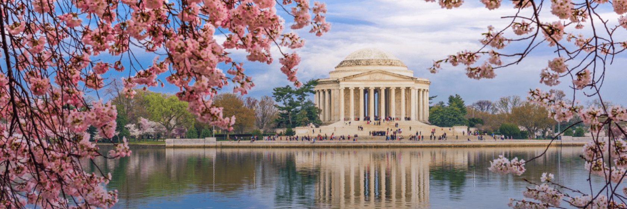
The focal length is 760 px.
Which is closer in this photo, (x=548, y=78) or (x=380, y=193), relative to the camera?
(x=548, y=78)

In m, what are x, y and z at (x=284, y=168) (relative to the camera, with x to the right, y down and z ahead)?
(-1.95, 4.27, 50.78)

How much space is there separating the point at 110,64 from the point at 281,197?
81.2 ft

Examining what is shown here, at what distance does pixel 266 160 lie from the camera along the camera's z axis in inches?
2341

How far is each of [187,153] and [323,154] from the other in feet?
44.7

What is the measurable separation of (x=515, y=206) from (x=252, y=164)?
43287 mm

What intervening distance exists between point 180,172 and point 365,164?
13.6m

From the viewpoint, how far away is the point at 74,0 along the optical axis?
8992 mm

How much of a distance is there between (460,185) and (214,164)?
2145 centimetres

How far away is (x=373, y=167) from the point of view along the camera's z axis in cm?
5059

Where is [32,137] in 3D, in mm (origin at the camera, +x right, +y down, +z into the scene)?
(-3673, 431, 9953)

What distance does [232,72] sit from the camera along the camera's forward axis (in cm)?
961

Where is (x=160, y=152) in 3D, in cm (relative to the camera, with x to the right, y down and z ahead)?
(-1509, 476, 7506)

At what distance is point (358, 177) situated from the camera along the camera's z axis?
43844 mm

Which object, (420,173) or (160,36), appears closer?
(160,36)

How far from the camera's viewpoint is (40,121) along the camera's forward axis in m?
10.0

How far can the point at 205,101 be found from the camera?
810 cm

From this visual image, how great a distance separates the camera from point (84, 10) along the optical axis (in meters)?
8.66

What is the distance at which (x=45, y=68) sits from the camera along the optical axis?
972 centimetres

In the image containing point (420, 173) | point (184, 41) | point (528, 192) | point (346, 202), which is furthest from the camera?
point (420, 173)

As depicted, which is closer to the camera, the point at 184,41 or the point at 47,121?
the point at 184,41

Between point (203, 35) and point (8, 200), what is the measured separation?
3.56m

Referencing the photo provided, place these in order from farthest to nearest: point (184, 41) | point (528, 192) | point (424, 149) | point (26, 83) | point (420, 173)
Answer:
point (424, 149)
point (420, 173)
point (528, 192)
point (26, 83)
point (184, 41)
